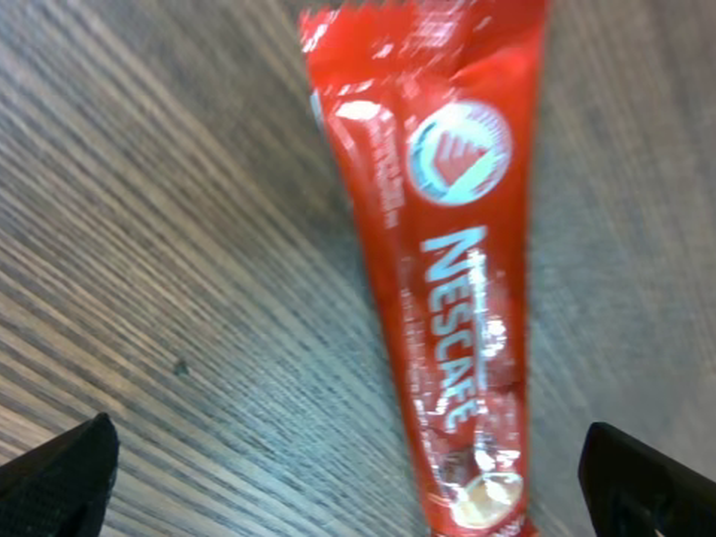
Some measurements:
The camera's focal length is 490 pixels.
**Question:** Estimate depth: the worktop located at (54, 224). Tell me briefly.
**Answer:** The distance between the lens and the worktop located at (54, 224) is 7.7cm.

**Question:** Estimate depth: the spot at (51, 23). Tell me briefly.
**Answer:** The distance between the lens and the spot at (51, 23) is 6.3cm.

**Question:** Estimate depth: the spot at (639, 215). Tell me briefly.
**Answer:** The distance between the lens and the spot at (639, 215) is 9.4cm.

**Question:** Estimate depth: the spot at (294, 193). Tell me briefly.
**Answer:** The distance between the lens and the spot at (294, 193) is 8.1cm.

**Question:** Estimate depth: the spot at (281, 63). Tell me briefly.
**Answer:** The distance between the lens and the spot at (281, 63) is 7.0cm.

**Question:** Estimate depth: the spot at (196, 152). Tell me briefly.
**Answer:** The distance between the lens and the spot at (196, 152) is 7.5cm.

